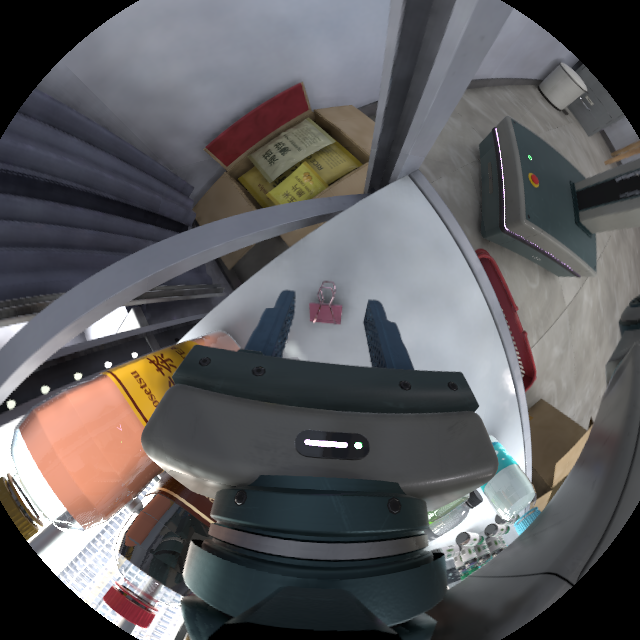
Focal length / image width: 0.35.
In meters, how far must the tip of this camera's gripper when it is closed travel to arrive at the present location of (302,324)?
0.07

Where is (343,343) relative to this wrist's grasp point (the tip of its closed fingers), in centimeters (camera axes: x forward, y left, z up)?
(6.7, -1.7, -3.4)

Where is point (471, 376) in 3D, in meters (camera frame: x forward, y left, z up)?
(0.218, -0.183, -0.068)

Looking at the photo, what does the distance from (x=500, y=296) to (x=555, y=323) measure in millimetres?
610

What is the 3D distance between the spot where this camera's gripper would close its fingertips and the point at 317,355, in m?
0.09

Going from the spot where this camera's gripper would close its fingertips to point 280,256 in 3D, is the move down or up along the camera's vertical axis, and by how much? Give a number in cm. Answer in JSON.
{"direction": "up", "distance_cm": 5.7}

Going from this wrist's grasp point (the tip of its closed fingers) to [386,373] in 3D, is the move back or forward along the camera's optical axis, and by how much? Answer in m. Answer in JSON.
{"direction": "back", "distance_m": 0.088}

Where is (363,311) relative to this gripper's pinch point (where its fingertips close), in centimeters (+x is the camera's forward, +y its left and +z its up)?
(6.0, -3.7, -0.1)

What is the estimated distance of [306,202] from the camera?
21.5cm

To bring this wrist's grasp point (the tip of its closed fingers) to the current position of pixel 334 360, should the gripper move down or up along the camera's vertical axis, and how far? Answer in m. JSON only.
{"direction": "down", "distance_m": 0.053}

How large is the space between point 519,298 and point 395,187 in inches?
32.95

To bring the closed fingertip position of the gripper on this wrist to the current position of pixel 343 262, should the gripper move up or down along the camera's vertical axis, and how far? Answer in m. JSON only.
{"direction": "up", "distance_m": 0.048}

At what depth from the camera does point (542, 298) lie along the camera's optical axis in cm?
60.9

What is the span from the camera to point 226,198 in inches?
20.55

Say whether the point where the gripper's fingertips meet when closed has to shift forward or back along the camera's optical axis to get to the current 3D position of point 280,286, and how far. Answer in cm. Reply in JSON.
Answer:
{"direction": "forward", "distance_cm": 6.6}

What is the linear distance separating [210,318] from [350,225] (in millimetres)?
191

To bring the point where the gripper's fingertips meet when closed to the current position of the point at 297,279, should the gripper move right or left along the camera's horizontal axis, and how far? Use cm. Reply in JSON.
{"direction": "left", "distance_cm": 3.1}

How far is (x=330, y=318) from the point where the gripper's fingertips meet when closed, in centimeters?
6.0

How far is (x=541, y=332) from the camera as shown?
628 mm

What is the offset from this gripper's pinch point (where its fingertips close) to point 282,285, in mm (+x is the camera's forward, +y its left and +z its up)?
(65, 47, 26)
